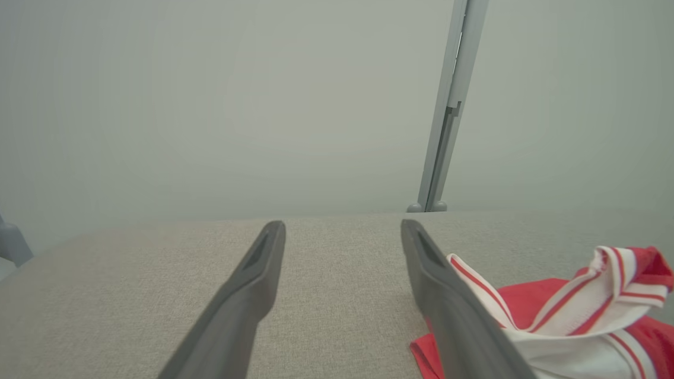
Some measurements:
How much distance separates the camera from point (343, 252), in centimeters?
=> 34.9 cm from the camera.
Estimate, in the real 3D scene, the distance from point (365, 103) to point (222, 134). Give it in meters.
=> Just about 0.316 m.
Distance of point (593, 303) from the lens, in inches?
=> It's about 6.4 in away.
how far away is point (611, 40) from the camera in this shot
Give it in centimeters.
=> Somewhere near 64.9 cm.
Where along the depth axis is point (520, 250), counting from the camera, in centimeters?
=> I'd say 35.9 cm.
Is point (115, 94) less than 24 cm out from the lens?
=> No.
